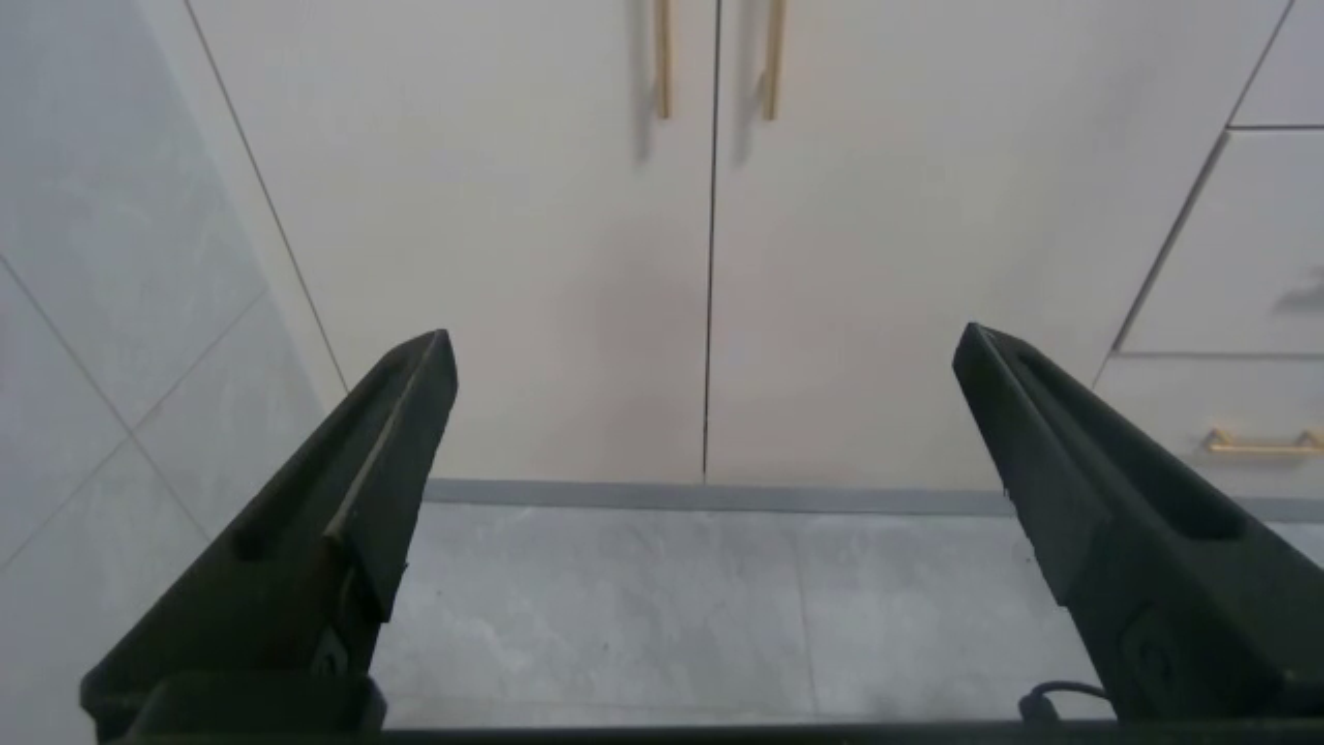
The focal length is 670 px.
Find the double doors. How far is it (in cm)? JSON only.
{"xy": [518, 247], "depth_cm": 62.0}
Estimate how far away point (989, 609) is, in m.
0.83
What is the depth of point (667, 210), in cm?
59.4
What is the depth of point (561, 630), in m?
0.82
